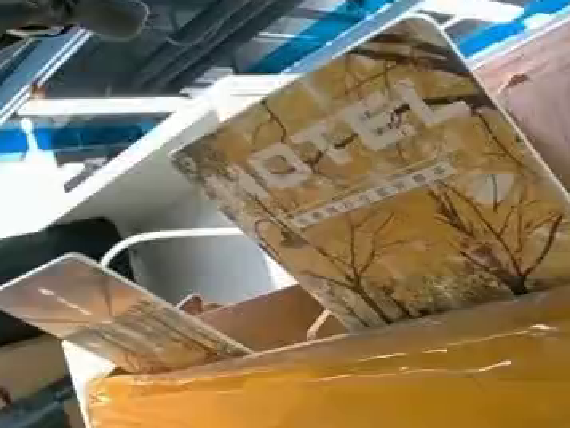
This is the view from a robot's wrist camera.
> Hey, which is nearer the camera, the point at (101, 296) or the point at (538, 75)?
the point at (101, 296)
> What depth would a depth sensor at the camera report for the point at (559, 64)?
22.0 cm, roughly.
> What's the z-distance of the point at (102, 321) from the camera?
Around 15.8 cm.
